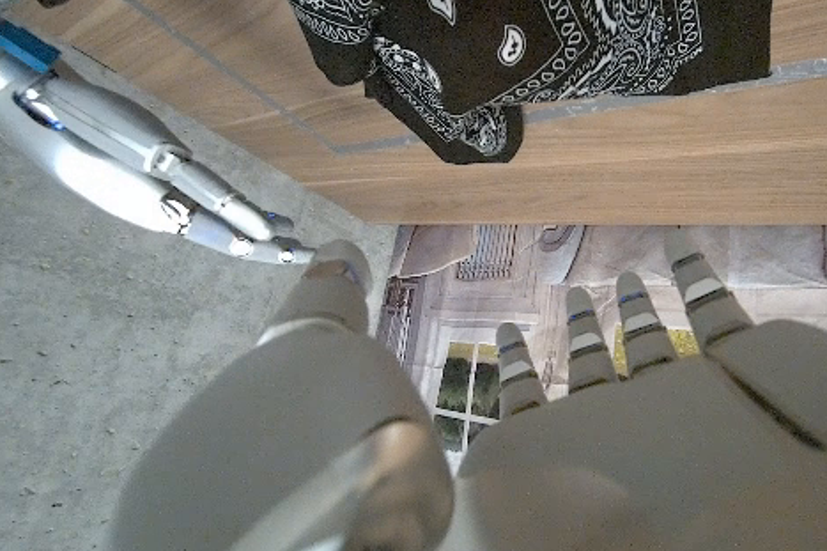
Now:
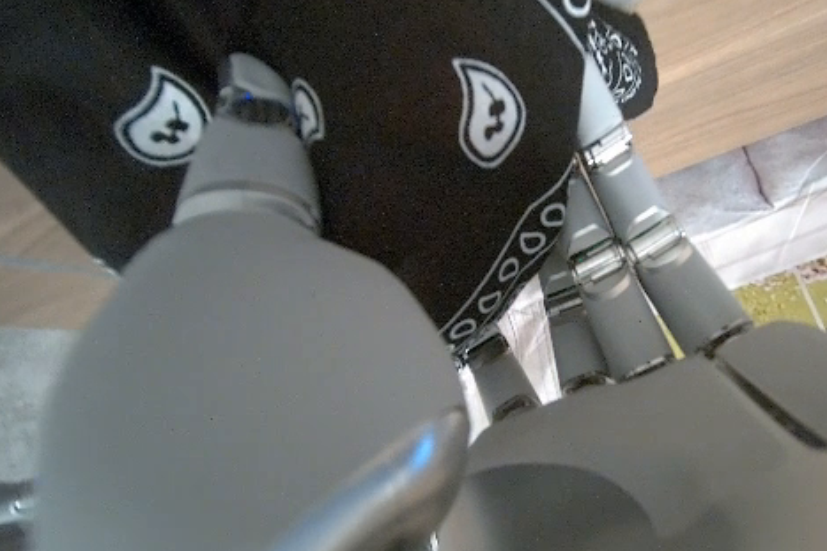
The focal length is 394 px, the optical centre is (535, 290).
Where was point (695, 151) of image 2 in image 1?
[777, 213]
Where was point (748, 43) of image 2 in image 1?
out of view
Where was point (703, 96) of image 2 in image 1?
[790, 171]
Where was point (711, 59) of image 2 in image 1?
[798, 145]
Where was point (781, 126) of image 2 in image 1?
out of view
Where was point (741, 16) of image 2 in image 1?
[826, 122]
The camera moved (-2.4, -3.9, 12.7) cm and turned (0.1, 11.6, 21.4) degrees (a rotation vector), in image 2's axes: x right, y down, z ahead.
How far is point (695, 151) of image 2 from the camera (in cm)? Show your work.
In image 1: (777, 213)
Lens distortion: small, but non-square pixels can throw off triangulation
Estimated depth: about 44.2 cm
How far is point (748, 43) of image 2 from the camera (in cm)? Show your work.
In image 1: out of view, so can't triangulate
Estimated depth: about 30.6 cm
